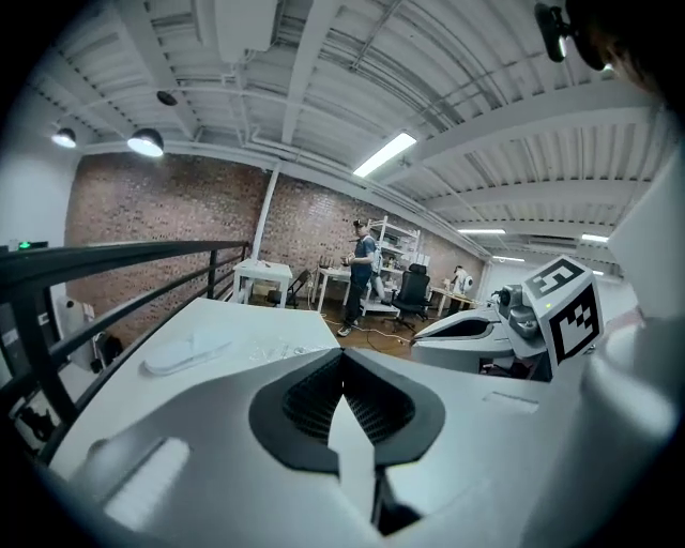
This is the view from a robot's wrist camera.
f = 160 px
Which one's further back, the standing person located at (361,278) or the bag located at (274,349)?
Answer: Farther: the standing person
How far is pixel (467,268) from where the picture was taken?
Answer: I'd say 16.9 feet.
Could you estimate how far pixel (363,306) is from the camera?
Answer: Approximately 10.2 feet.
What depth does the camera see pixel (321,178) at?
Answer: 9.6 feet.
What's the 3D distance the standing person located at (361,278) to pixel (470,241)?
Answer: The distance is about 15.2 feet.
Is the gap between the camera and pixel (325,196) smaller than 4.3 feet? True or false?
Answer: False.
